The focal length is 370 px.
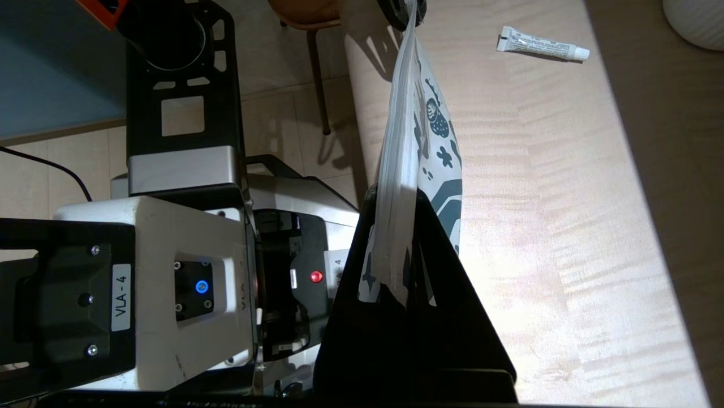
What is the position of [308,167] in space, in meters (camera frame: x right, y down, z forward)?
(-0.173, -0.118, 1.111)

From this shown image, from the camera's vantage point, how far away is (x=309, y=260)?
80.7 cm

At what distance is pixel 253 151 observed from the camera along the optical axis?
1.131m

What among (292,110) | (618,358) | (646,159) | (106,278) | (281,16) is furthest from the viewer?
(292,110)

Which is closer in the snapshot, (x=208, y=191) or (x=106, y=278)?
(x=106, y=278)

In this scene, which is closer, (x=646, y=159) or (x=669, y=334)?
(x=669, y=334)

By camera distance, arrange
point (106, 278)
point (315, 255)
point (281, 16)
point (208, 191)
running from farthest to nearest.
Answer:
point (315, 255), point (281, 16), point (208, 191), point (106, 278)

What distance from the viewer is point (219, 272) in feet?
1.433

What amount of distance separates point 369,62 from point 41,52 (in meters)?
0.922

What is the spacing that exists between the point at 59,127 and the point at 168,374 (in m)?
1.250

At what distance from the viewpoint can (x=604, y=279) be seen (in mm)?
282

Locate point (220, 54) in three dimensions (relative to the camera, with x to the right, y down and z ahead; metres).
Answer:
(-0.212, -0.221, 0.529)

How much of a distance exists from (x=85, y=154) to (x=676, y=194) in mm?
1442

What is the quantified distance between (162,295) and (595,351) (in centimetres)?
32.5

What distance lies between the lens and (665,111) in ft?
0.995

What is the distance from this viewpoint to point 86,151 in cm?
115.7

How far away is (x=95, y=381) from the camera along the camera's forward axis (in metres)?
0.218

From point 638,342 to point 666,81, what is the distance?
0.216 meters

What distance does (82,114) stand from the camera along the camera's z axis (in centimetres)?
108.2

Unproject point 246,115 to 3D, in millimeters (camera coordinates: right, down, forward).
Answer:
(-375, -285, 1151)

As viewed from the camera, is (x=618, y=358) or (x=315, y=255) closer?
(x=618, y=358)

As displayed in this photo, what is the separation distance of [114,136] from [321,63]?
700 mm

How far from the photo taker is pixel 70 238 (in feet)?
0.700
